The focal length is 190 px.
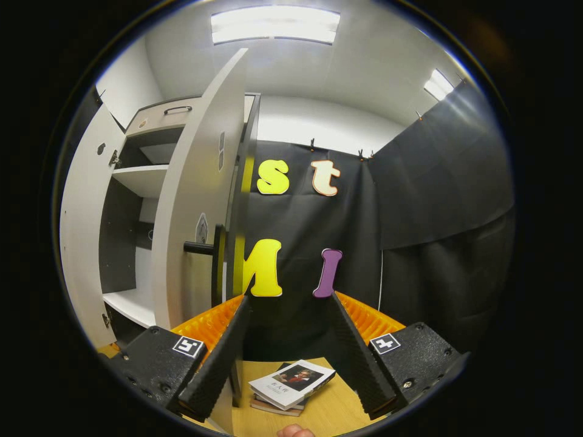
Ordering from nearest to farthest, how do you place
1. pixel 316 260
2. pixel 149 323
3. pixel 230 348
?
1. pixel 230 348
2. pixel 149 323
3. pixel 316 260

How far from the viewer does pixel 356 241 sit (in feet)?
3.226

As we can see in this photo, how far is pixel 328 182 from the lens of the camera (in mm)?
1027

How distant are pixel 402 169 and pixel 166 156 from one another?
1149 millimetres

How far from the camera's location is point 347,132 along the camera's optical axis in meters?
1.165

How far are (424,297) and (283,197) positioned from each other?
93.3 cm

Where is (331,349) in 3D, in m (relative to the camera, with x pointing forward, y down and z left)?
(0.801, 0.889, -0.263)

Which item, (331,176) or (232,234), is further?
(331,176)

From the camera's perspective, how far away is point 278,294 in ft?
2.736

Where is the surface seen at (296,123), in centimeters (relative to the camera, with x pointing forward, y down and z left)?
(110.4, -75.2, -4.0)

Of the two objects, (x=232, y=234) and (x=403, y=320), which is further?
(x=403, y=320)

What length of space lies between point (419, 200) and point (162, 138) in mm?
1110

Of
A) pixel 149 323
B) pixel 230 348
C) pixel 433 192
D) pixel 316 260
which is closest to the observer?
pixel 230 348

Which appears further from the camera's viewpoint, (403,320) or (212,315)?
(403,320)

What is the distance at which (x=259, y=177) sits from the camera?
945 mm

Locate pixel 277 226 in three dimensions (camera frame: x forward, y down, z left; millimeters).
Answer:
(904, 45, 70)

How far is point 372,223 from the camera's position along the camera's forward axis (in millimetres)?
1018

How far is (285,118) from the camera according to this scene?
1.101 m

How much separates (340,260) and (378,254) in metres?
0.255

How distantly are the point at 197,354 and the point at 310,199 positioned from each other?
0.945 m

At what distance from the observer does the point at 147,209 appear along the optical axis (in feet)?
2.048

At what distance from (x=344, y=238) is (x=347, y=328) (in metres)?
0.925

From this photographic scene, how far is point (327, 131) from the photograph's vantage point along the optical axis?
113.1 centimetres
